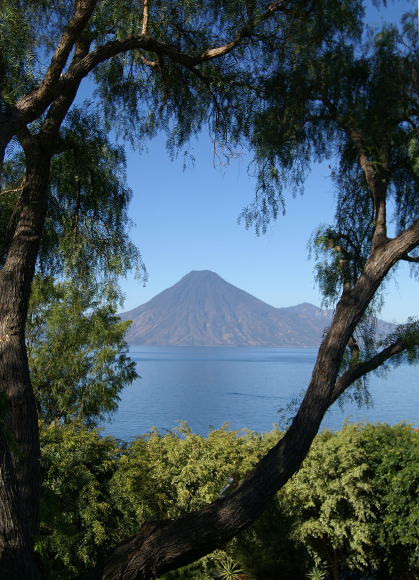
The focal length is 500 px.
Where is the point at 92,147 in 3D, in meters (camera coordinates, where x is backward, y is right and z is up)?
(-4.02, -0.93, 1.14)

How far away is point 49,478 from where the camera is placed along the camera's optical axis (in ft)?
27.6

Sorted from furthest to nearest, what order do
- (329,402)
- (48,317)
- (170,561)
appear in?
(48,317)
(329,402)
(170,561)

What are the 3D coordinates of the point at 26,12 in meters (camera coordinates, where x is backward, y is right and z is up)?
(-4.12, -1.49, 2.27)

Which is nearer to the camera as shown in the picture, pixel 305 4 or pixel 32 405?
pixel 32 405

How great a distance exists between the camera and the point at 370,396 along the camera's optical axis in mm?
4207

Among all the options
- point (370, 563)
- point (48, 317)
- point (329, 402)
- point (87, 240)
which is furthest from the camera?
point (48, 317)

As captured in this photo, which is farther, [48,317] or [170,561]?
[48,317]

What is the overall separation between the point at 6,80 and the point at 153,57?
1.55m

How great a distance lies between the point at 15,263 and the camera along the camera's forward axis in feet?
9.40

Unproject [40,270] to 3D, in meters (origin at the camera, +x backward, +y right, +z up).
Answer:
(-4.32, -1.44, 0.17)

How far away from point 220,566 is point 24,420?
6.15 metres

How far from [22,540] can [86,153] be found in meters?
2.82

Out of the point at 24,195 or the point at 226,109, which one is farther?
the point at 226,109

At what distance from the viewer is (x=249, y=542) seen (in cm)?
597

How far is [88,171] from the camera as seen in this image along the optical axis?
409 centimetres

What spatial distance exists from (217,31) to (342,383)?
122 inches

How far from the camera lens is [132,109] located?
4539 millimetres

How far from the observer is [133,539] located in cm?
256

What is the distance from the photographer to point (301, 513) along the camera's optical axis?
895 cm

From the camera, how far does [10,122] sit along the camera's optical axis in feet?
8.75

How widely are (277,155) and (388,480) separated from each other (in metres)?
6.64

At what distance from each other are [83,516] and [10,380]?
6152 mm
